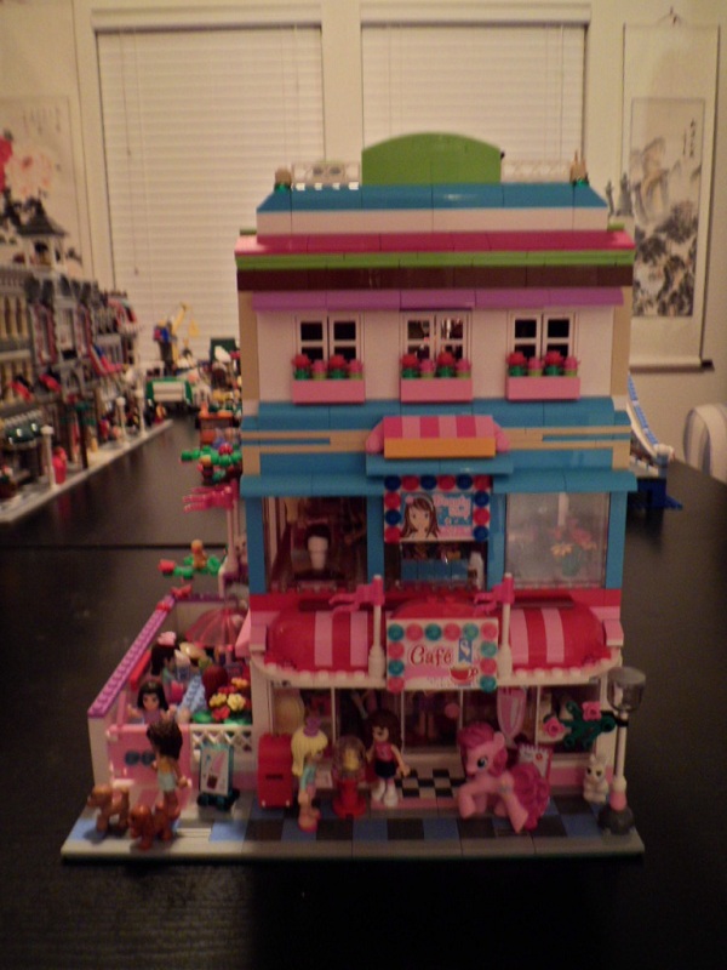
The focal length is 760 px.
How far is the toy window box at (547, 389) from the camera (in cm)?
34.2
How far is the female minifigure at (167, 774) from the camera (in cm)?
34.9
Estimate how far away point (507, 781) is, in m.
0.332
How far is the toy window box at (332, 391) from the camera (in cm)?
34.2
